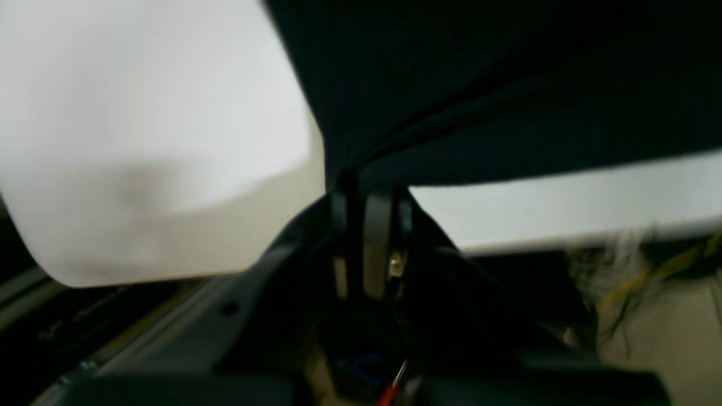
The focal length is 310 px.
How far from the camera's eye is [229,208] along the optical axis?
20.0cm

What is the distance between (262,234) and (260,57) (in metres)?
0.10

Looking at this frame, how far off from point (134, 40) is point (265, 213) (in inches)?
4.85

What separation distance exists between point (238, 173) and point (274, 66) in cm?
6.9

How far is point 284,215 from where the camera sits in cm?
18.3

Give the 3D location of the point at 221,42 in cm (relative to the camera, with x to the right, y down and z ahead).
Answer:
(-7.3, -8.2, 15.3)

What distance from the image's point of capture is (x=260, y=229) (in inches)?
7.73

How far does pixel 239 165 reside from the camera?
0.593 ft

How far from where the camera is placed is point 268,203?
0.607 ft

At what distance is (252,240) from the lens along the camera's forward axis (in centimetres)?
20.3

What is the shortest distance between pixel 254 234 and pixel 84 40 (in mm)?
162

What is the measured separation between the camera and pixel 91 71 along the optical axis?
0.653ft

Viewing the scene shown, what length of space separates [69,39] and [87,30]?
22 millimetres

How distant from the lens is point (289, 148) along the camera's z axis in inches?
6.37

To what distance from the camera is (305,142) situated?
156 millimetres

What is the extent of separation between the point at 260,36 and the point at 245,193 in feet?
0.29

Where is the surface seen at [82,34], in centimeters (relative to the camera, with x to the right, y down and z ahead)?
(-17.9, -10.8, 18.8)

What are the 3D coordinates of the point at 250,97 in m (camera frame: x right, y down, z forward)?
(-0.060, -0.056, 0.158)
